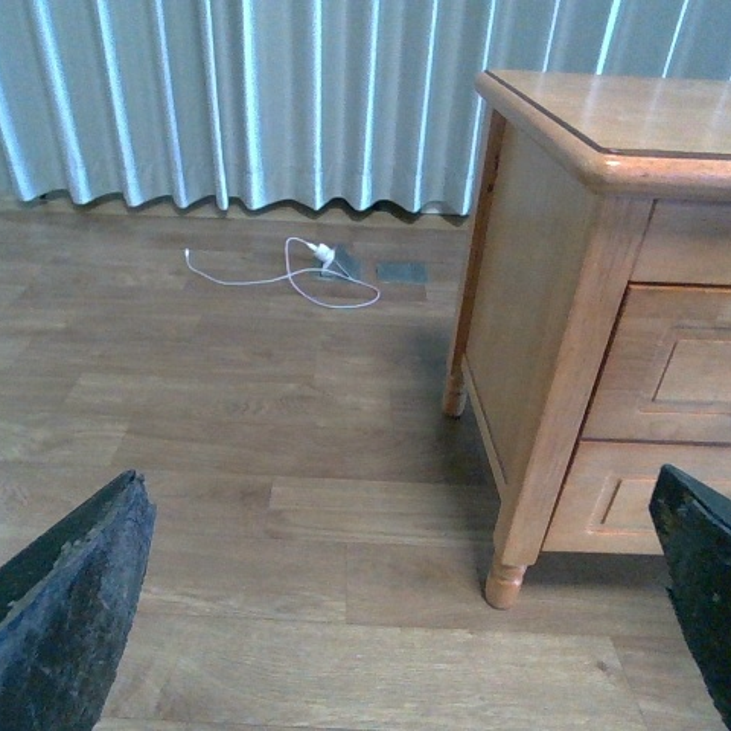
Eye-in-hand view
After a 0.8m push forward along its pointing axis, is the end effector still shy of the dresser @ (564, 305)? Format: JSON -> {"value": false}
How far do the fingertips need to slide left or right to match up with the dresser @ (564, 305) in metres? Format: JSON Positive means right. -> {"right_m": 0.168}
